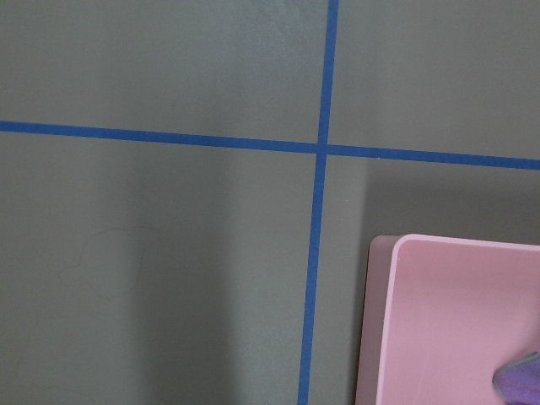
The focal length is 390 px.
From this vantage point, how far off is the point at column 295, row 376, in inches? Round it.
15

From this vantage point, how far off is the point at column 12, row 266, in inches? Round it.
15

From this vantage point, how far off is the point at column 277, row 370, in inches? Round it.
15

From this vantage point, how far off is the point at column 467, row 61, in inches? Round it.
15

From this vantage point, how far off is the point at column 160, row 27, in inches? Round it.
15

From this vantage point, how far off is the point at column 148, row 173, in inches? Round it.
15

